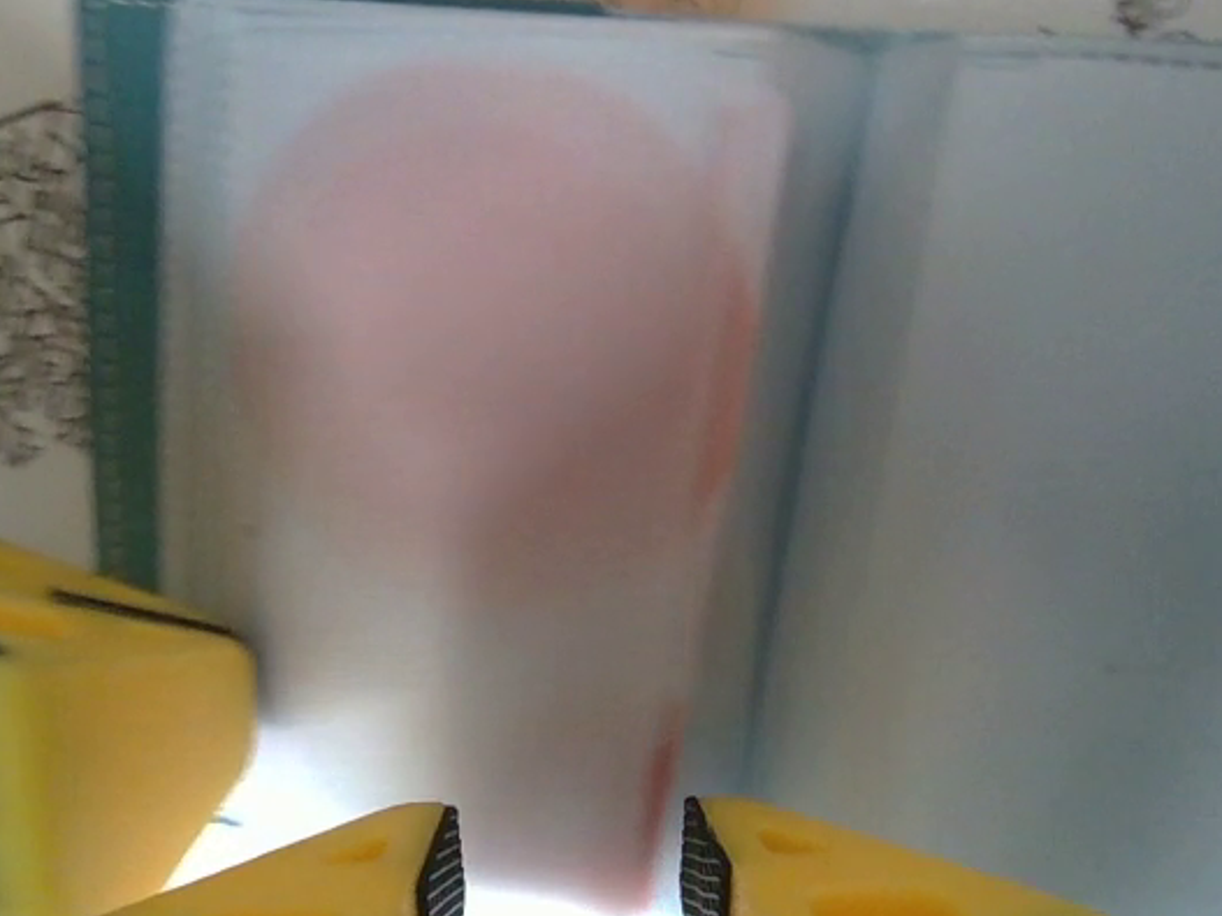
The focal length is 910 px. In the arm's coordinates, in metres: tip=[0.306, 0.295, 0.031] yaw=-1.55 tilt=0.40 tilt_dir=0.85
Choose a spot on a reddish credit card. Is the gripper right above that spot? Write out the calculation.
Reddish credit card: pixel (511, 404)
Spot straight below the gripper: (597, 793)
Offset right in the picture ~ -0.007 m
Offset up in the picture ~ 0.045 m
Picture right, in the arm's axes = (cos(yaw), sin(yaw)) = (cos(-1.55), sin(-1.55)) = (0.021, -1.000)
Picture up, in the arm's axes = (-sin(yaw), cos(yaw)) = (1.000, 0.021)
Move = offset right * picture right + offset up * picture up = -0.007 * (0.021, -1.000) + 0.045 * (1.000, 0.021) = (0.045, 0.008) m
Goal = tip + move = (0.306, 0.295) + (0.045, 0.008) = (0.351, 0.303) m
Distance to move = sqrt(0.045**2 + 0.008**2) = 0.046 m
Lined up (within 0.02 m)? 0.046 >= 0.02, so no
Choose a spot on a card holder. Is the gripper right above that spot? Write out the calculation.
Card holder: pixel (1042, 453)
Spot straight below the gripper: (597, 793)
Offset right in the picture ~ 0.042 m
Offset up in the picture ~ 0.040 m
Picture right, in the arm's axes = (cos(yaw), sin(yaw)) = (cos(-1.55), sin(-1.55)) = (0.021, -1.000)
Picture up, in the arm's axes = (-sin(yaw), cos(yaw)) = (1.000, 0.021)
Move = offset right * picture right + offset up * picture up = 0.042 * (0.021, -1.000) + 0.040 * (1.000, 0.021) = (0.041, -0.041) m
Goal = tip + move = (0.306, 0.295) + (0.041, -0.041) = (0.347, 0.254) m
Distance to move = sqrt(0.041**2 + (-0.041)**2) = 0.058 m
Lined up (within 0.02 m)? 0.058 >= 0.02, so no
